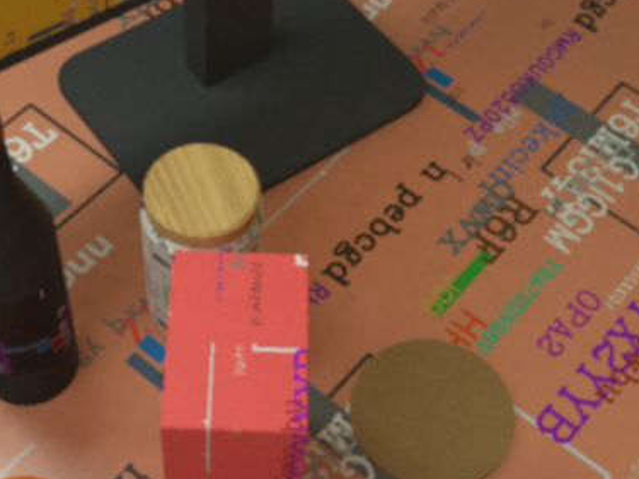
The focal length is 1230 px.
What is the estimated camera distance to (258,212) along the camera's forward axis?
2.225ft

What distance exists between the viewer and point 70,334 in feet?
2.287

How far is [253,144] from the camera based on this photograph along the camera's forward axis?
0.828 metres

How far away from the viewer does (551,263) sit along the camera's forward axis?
80.3 cm

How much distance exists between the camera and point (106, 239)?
788 mm

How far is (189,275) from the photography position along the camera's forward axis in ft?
1.903

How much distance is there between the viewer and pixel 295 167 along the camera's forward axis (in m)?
0.821

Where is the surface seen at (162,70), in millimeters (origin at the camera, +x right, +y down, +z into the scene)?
(-110, -118, 859)

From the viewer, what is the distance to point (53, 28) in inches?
27.49

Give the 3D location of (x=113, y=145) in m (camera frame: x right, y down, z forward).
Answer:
(-0.138, -0.063, 0.819)

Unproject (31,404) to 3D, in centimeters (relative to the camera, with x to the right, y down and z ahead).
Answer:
(-17.0, 9.8, 71.7)

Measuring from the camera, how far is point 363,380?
0.739 meters
